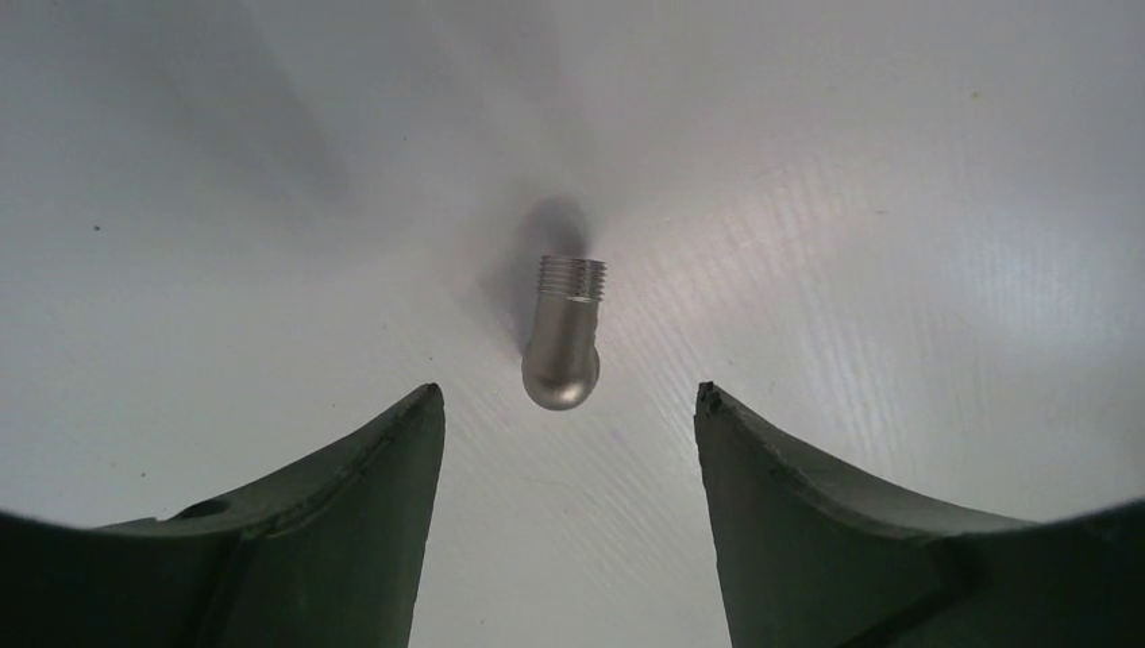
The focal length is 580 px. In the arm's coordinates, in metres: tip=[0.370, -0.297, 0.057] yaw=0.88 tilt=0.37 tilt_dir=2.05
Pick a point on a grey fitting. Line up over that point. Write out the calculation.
Grey fitting: pixel (562, 361)
Where the gripper would land: (558, 350)
Offset right in the image ≈ 0.000 m
Offset up in the image ≈ -0.004 m
Image right, in the arm's axes = (cos(yaw), sin(yaw)) = (cos(0.88), sin(0.88)) = (0.637, 0.771)
Image up, in the arm's axes = (-sin(yaw), cos(yaw)) = (-0.771, 0.637)
Move = offset right * image right + offset up * image up = 0.000 * (0.637, 0.771) + (-0.004) * (-0.771, 0.637) = (0.003, -0.003) m
Target = tip + move = (0.370, -0.297) + (0.003, -0.003) = (0.373, -0.300) m
Distance to move = sqrt(0.003^2 + (-0.003)^2) = 0.004 m
Lined up to begin with (within 0.02 m)? 0.004 < 0.02, so yes
